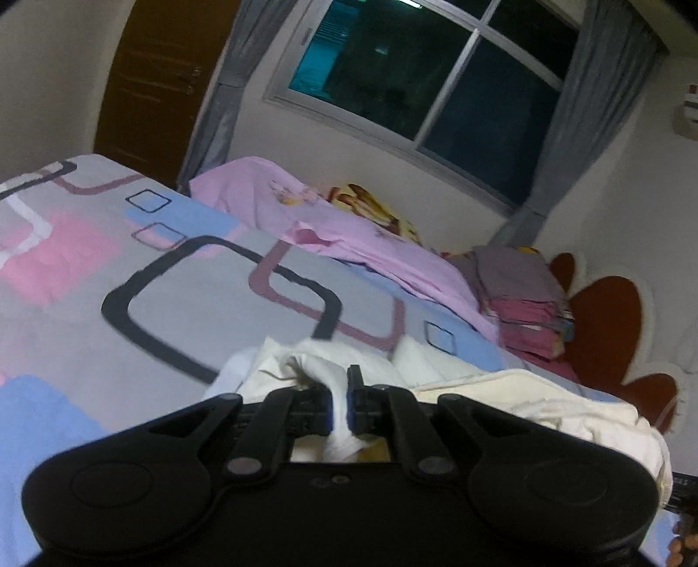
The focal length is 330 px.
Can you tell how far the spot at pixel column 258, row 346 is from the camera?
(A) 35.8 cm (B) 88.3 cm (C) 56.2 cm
A
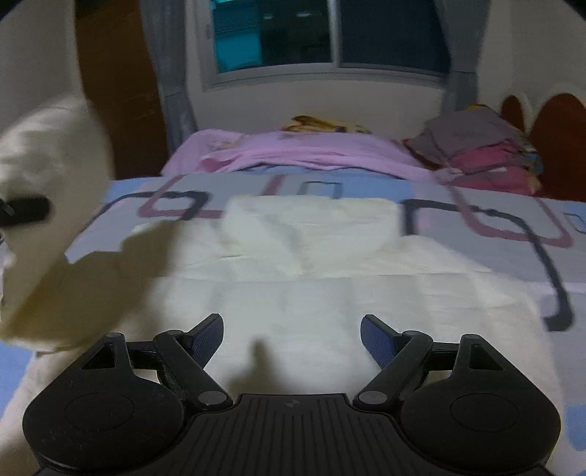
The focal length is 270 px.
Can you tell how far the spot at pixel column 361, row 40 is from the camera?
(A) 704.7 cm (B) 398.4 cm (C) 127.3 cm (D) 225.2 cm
C
